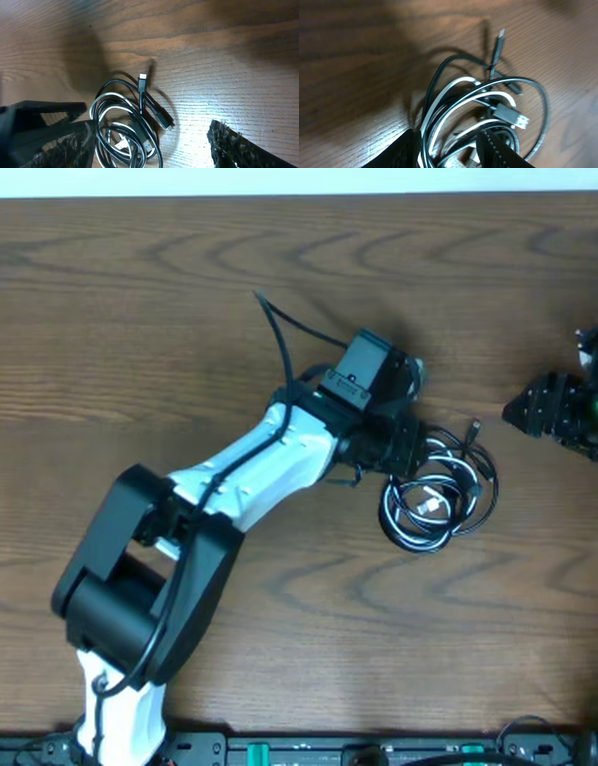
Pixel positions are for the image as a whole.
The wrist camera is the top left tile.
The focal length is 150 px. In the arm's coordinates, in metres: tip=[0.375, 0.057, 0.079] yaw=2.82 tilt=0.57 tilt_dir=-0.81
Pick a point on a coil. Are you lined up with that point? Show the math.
Coil: at (123, 128)
Where the gripper would land: (187, 101)
Error right in the image ≈ -0.085 m
Error up in the image ≈ -0.049 m
Image right, in the arm's axes = (cos(yaw), sin(yaw)) = (cos(2.82), sin(2.82)) = (-0.949, 0.316)
Image up, in the arm's axes = (-sin(yaw), cos(yaw)) = (-0.316, -0.949)
Move = error right * image right + error up * image up = -0.085 * (-0.949, 0.316) + (-0.049) * (-0.316, -0.949) = (0.096, 0.020) m
Goal = tip + move = (0.375, 0.057) + (0.096, 0.020) = (0.471, 0.077) m
Distance to move = sqrt(0.096^2 + 0.020^2) = 0.098 m
Lined up (within 0.02 m)? 0.098 >= 0.02, so no
